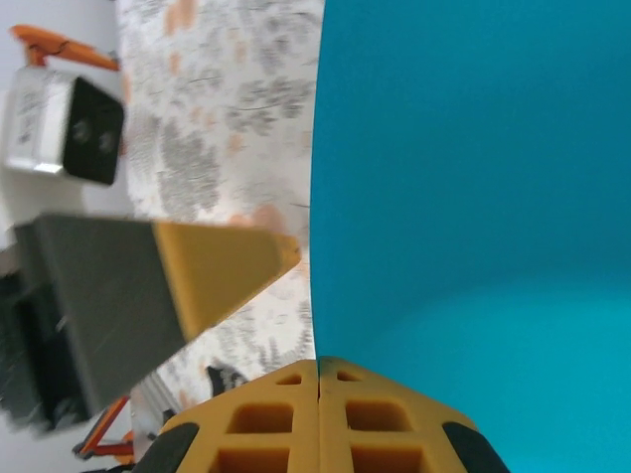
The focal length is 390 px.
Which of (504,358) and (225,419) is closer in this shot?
(225,419)

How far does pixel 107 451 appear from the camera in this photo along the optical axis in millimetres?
683

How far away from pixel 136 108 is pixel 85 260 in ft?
1.410

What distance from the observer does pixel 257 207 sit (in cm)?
27.7

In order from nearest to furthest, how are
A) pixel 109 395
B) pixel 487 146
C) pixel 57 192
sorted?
pixel 109 395, pixel 487 146, pixel 57 192

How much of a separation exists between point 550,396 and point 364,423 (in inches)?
4.17

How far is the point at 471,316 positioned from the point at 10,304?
159mm

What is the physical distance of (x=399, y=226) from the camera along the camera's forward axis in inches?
6.48

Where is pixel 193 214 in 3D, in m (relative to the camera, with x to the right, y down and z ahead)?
(-0.116, -0.021, 0.370)

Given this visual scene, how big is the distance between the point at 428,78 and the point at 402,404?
0.124m

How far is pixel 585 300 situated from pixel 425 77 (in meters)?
0.098

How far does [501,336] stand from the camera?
0.151 m

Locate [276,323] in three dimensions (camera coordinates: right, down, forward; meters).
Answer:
(-0.027, 0.061, 0.273)

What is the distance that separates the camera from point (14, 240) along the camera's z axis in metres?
0.115

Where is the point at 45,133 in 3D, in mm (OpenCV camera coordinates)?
(-106, -40, 153)

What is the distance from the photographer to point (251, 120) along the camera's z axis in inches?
10.63

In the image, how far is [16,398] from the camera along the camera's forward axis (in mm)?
115

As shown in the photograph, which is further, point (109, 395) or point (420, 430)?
point (109, 395)

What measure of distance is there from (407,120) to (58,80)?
0.139 meters

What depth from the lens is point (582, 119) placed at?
12.4 cm

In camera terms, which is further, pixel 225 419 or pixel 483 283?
pixel 483 283

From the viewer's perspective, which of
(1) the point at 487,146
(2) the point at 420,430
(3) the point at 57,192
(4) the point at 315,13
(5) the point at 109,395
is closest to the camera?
(2) the point at 420,430

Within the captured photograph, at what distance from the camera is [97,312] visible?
0.355ft
